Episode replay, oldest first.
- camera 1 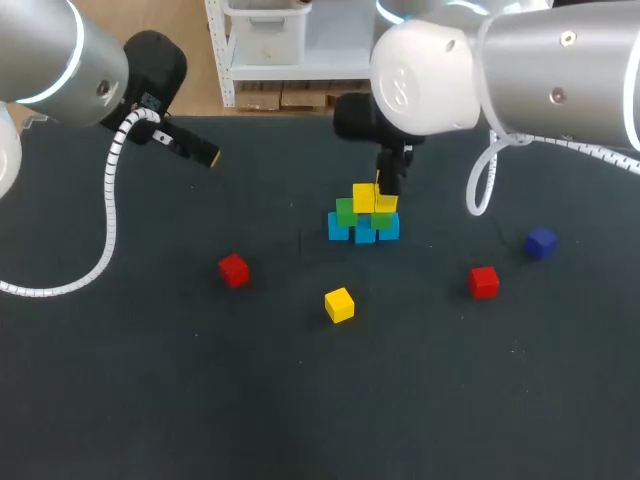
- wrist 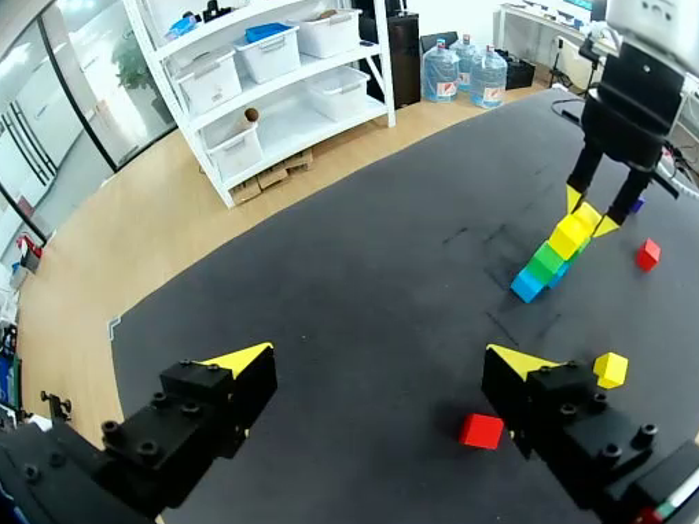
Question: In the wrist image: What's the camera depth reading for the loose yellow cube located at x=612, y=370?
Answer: Close to 0.187 metres.

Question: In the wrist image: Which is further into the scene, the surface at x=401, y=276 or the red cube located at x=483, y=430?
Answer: I think the surface at x=401, y=276.

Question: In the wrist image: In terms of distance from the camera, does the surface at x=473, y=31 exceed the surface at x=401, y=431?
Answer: yes

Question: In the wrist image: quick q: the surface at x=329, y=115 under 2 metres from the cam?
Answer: yes

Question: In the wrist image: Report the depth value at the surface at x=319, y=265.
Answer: Somewhere near 0.355 metres.

